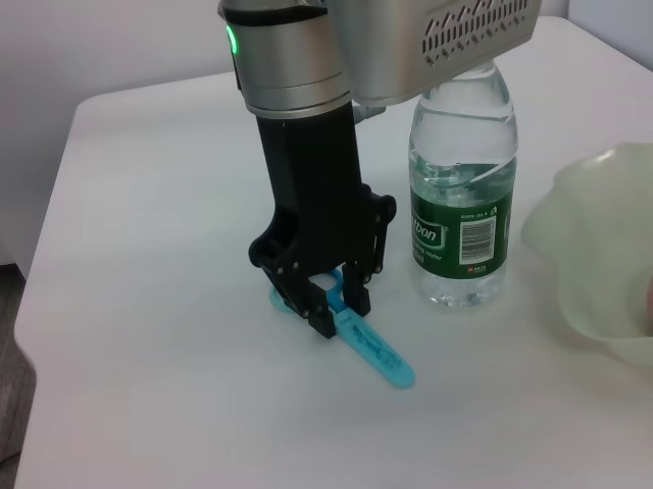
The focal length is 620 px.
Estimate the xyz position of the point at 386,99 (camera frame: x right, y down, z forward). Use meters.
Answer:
(0.021, -0.059, 0.248)

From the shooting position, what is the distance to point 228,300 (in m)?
0.422

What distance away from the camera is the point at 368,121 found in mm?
610

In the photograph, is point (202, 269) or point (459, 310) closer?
point (459, 310)

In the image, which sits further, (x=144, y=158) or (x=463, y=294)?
(x=144, y=158)

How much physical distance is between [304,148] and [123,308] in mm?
208

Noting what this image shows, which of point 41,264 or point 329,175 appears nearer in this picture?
point 329,175

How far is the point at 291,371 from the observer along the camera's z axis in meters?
0.366

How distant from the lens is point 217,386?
1.188ft

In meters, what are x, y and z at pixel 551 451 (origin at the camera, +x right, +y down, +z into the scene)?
(0.108, 0.102, 0.309)

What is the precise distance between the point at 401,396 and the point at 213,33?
1.756ft

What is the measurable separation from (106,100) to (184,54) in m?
0.104

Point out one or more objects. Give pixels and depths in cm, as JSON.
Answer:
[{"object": "upright bottle", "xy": [462, 194], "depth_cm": 33.8}]

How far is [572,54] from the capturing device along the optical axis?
2.256 feet

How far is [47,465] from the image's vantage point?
0.332 metres

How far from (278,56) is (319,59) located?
0.018 m

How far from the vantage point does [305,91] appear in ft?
0.885

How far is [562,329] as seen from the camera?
1.218 feet
